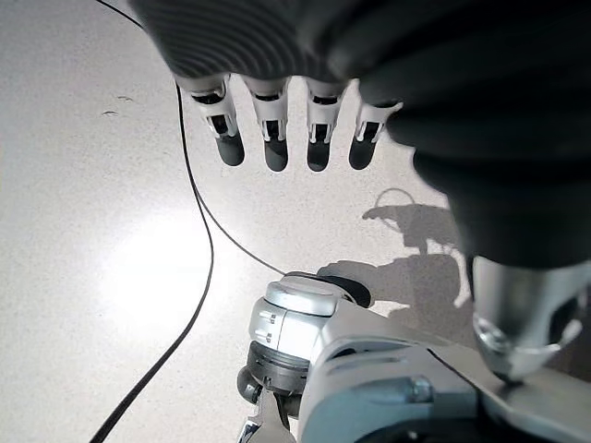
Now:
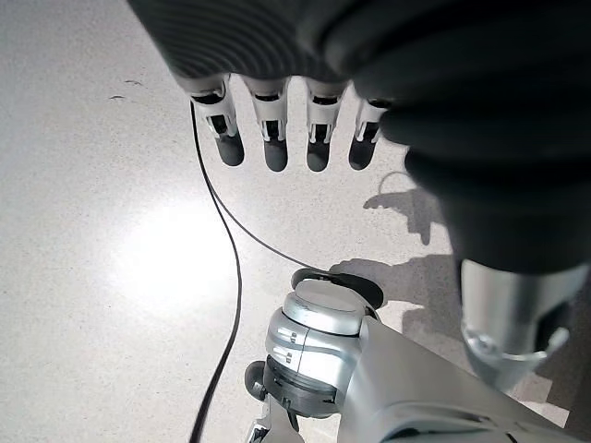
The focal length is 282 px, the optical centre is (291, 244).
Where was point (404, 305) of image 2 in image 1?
[391, 304]
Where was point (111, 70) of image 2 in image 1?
[103, 88]
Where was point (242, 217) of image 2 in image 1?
[230, 223]
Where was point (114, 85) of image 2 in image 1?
[107, 101]
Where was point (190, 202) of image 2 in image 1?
[180, 210]
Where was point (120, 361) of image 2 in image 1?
[111, 370]
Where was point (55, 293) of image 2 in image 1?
[46, 303]
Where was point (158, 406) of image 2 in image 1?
[149, 415]
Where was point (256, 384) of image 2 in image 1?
[248, 386]
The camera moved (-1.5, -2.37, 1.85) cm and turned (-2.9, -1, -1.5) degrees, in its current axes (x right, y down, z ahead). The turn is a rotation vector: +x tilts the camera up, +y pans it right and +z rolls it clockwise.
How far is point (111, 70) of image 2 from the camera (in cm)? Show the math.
Match in image 1: (103, 88)
Lens distortion: small
Corrected for the turn = (103, 88) rotated by (2.9, 1, 1.5) degrees = (109, 66)
Disparity in y = 66 - 70 = -4 px, too small to triangulate
Estimated depth: about 63.1 cm
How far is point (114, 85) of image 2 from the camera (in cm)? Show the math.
Match in image 1: (107, 101)
Lens distortion: small
Corrected for the turn = (107, 101) rotated by (2.9, 1, 1.5) degrees = (113, 79)
Disparity in y = 79 - 85 = -6 px, too small to triangulate
Estimated depth: about 62.9 cm
